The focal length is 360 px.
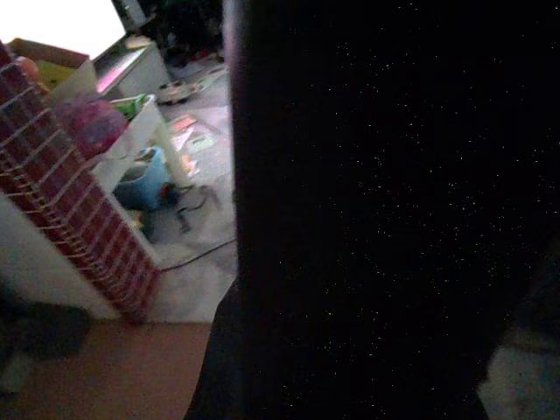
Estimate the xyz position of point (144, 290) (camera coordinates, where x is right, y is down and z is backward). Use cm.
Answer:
(-37.0, 23.0, -97.0)

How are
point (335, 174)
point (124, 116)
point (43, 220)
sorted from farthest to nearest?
point (124, 116)
point (43, 220)
point (335, 174)

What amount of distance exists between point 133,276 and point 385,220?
97.5 cm

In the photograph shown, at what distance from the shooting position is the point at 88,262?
790 mm

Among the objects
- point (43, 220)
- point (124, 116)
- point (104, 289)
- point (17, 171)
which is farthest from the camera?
point (124, 116)

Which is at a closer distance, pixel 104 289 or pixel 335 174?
pixel 335 174

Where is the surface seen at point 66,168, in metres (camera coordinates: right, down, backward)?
(-0.443, -0.077, -0.736)

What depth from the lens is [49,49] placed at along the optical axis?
3.556 feet

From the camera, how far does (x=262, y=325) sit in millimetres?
61

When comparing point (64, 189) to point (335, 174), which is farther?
point (64, 189)

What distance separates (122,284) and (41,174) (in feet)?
1.10

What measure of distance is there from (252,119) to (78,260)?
874 millimetres

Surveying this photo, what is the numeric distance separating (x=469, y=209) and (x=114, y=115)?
1.06 metres

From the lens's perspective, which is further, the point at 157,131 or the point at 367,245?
the point at 157,131

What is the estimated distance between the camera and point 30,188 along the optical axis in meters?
0.65

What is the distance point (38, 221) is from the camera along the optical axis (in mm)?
703

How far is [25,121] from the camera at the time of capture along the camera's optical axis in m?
0.65

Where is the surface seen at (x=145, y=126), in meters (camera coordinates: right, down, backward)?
(-0.412, -0.242, -1.087)

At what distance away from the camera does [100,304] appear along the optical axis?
0.94 meters

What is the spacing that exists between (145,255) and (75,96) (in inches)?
18.08

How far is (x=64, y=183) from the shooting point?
72.5 cm

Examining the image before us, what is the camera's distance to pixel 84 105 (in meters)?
0.91

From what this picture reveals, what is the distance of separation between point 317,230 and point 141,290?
3.282ft
